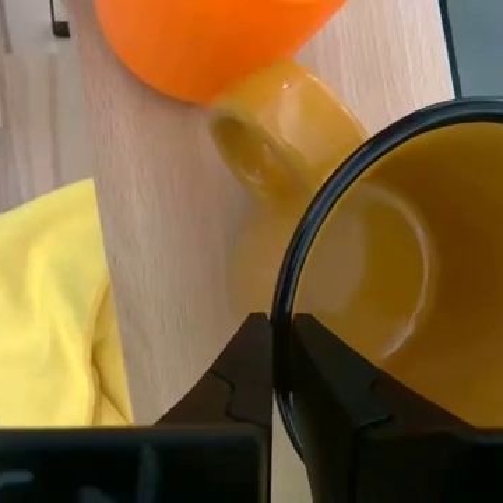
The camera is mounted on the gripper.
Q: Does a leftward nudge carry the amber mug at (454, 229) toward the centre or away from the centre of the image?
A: toward the centre
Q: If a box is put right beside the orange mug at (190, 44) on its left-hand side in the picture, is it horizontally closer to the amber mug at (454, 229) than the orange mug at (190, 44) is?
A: no
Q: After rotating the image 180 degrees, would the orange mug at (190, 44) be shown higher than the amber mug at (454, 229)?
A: no
